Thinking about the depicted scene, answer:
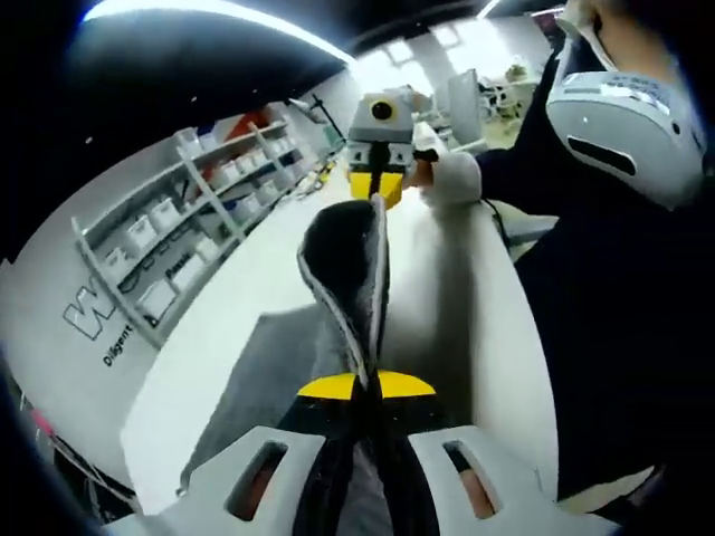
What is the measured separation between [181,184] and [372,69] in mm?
4621

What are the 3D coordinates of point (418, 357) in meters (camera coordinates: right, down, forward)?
(0.052, 0.084, 0.203)

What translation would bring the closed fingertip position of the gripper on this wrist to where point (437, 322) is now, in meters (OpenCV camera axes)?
(0.078, 0.005, 0.099)

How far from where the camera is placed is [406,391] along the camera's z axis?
9.0 centimetres

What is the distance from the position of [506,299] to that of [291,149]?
14.984 ft

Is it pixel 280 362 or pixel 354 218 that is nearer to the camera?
pixel 354 218

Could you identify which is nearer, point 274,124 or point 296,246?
point 296,246

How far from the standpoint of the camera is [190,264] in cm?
207.5

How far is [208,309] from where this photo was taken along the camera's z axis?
26.76 inches

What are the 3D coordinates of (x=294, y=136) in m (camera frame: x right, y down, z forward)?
(-1.464, -2.825, 4.438)

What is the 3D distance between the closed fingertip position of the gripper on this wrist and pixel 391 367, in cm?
10.1

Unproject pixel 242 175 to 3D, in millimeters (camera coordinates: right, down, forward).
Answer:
(-1598, -1225, 2730)

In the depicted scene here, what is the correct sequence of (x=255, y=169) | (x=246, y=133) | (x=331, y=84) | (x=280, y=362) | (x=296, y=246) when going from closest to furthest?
(x=280, y=362) → (x=296, y=246) → (x=255, y=169) → (x=246, y=133) → (x=331, y=84)

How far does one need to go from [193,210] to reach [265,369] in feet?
8.152

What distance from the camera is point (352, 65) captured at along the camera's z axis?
13.131ft

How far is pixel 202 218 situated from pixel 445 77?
5.437 meters

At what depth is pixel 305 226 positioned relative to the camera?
2.507 feet

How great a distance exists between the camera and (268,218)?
4.670 feet

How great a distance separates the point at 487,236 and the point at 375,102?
0.217 m

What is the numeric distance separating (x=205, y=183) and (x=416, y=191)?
2583 mm

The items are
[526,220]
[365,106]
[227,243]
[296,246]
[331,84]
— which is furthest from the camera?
[331,84]

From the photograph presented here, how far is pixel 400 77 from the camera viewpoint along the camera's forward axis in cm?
398.8

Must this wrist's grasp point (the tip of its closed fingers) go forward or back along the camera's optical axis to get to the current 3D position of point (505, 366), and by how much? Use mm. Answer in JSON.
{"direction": "forward", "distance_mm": 25}

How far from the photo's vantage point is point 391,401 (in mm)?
83

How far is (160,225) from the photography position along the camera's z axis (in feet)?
5.229

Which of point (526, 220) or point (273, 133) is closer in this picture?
point (526, 220)

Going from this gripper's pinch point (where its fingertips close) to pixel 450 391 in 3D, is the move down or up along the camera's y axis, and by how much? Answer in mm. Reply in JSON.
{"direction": "down", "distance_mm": 50}
